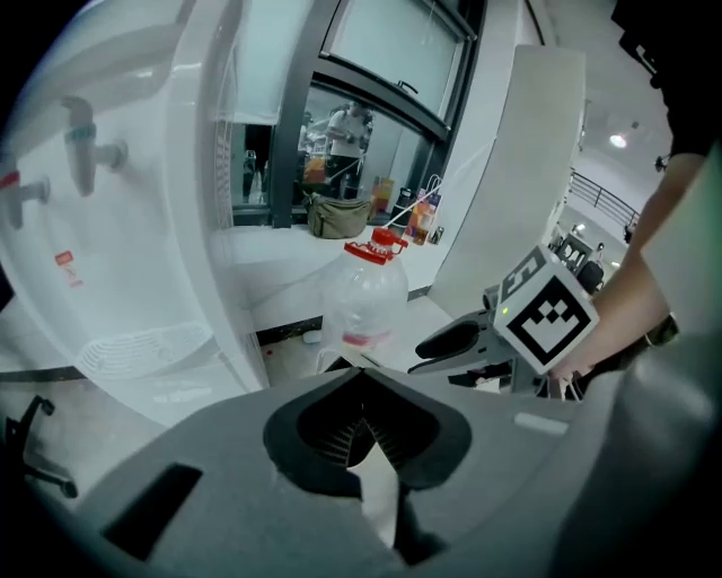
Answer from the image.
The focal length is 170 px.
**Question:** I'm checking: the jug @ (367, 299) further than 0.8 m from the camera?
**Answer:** nope

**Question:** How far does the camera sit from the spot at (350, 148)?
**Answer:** Approximately 0.809 m.

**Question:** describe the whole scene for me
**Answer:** A gripper's wide-angle view of an indoor space, with a white water dispenser on the left and a clear plastic jug with a red cap near the middle. Behind the jug, an olive bag and some colorful items sit on a white ledge by a dark-framed window. On the right, a person's arm is next to a second gripper carrying a black-and-white marker cube.

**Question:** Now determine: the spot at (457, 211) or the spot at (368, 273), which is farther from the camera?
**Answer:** It would be the spot at (457, 211).

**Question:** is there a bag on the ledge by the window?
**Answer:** Yes, an olive-green one.

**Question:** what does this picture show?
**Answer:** A fisheye gripper-camera view of a clear red-capped jug by a window ledge, with a white water dispenser on the left and a second gripper on the right.

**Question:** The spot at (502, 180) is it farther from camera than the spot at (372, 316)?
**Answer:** yep

